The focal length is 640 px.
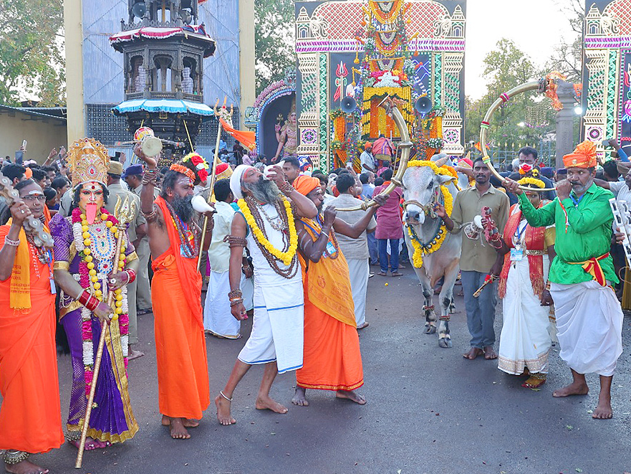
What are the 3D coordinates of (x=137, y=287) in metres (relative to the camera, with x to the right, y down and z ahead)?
(-2.29, 0.65, 8.11)

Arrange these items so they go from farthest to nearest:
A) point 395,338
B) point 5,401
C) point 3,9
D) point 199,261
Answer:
point 3,9, point 395,338, point 199,261, point 5,401

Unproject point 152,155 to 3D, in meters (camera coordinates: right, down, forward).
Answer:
(-1.14, -0.57, 4.38)

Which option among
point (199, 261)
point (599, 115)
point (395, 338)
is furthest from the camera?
point (599, 115)

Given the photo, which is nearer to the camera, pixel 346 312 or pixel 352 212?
pixel 346 312

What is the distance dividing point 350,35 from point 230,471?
67.9 feet

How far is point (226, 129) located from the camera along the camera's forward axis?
18.5ft

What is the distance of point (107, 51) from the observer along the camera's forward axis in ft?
80.1

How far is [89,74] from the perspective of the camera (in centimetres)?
2429

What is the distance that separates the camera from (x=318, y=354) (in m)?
5.13

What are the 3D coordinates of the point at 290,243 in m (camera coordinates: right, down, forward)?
(-0.19, 0.05, 4.79)

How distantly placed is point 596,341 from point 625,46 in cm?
1898

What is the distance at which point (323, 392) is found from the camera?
5510 mm

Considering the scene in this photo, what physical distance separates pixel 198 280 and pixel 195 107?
1562 centimetres

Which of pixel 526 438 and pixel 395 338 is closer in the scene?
pixel 526 438

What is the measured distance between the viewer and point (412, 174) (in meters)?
6.93

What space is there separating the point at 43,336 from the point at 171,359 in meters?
0.92

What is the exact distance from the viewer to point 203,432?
4.65 m

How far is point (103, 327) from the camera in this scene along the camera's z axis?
13.8 feet

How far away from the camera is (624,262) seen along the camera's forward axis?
29.2ft

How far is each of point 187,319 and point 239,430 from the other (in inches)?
35.8

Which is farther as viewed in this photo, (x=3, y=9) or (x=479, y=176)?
(x=3, y=9)

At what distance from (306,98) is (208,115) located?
4090 millimetres
